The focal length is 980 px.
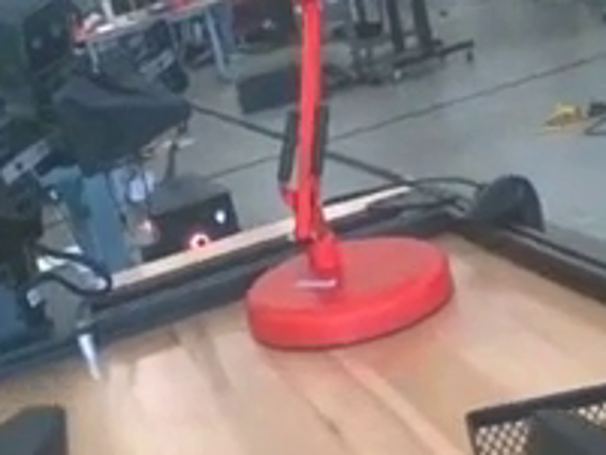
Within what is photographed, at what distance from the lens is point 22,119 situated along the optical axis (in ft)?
2.027

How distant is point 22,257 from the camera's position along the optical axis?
0.748 m

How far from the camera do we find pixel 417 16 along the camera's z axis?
15.752ft

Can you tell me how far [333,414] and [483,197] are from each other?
0.302 m

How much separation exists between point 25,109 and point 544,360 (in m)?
0.354

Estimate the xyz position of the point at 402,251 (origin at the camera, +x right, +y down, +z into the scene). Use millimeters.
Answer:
(70, 18, 719)

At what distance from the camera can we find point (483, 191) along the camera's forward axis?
0.801m

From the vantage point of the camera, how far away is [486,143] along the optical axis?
14.733 feet

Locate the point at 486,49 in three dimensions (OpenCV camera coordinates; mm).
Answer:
(906, -883, 5084)

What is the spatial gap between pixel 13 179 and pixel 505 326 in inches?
12.64

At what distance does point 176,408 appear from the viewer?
2.004 ft

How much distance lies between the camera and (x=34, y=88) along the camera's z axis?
627 mm

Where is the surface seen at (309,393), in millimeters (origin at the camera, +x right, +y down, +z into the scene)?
(3, 101, 591)

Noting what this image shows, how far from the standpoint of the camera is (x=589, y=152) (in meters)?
4.161

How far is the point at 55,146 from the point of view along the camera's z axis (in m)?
0.617

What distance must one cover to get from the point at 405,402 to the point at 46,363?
0.322m
